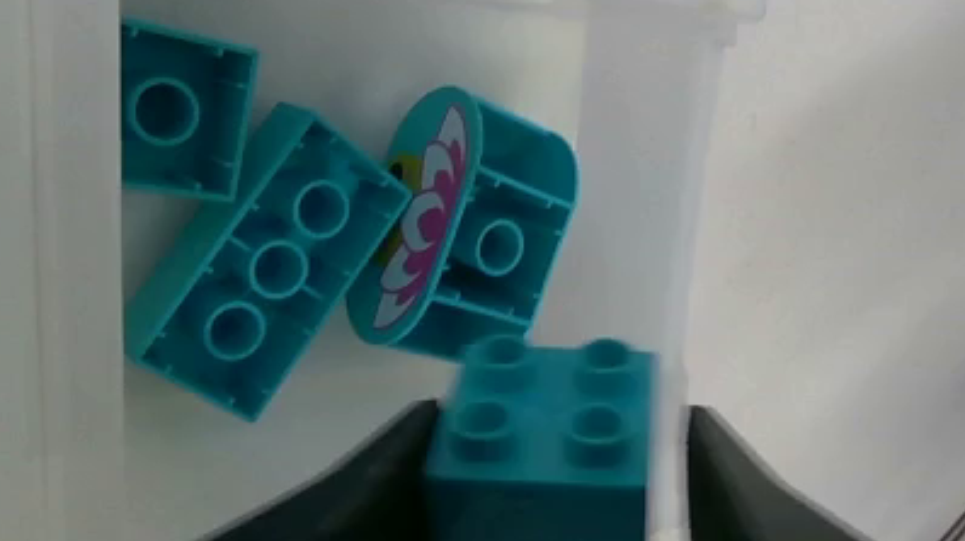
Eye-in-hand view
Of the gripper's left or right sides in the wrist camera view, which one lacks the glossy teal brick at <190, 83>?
right
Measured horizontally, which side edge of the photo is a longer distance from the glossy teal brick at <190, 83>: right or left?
right
